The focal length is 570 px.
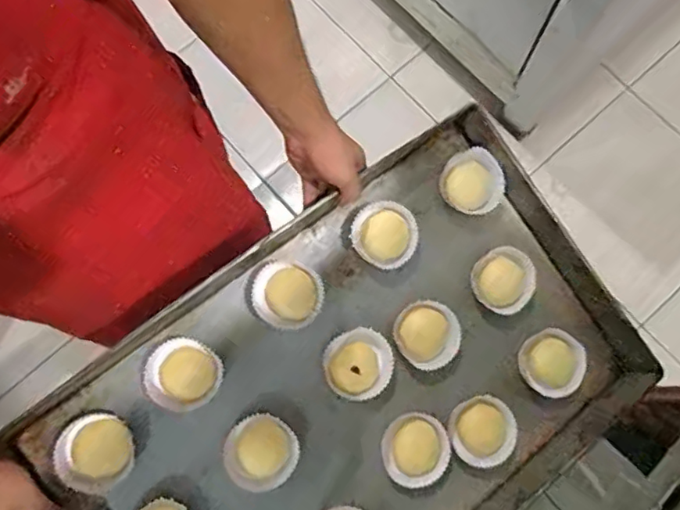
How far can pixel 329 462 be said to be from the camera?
658mm

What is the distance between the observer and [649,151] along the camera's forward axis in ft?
4.48

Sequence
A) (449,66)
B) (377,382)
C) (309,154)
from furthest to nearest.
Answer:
(449,66) > (377,382) > (309,154)

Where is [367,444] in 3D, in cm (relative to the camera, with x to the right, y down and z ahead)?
(3.2, 22.2, 66.7)

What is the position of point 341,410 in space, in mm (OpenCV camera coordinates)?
(2, 183, 672)

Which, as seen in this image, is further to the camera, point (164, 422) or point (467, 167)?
point (467, 167)

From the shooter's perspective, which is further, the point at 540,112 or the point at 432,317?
the point at 540,112

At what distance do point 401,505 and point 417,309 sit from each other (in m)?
0.24

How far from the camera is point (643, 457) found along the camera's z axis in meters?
0.65

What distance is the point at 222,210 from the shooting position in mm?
763

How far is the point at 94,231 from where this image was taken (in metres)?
0.73

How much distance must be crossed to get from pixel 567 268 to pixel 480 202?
142mm

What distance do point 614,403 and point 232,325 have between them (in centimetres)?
46.5

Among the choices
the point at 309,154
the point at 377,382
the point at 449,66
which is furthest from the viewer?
the point at 449,66

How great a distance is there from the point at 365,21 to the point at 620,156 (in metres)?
0.71

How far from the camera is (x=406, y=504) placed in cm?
68.5

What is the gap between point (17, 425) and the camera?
2.066 ft

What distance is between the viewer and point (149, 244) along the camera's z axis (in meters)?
0.75

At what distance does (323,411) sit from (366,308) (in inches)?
5.18

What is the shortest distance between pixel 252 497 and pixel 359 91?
1048mm

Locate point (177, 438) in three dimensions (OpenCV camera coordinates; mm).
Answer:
(-181, 204, 633)

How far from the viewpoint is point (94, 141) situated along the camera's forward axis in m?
0.69

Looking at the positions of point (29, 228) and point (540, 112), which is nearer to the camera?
point (29, 228)
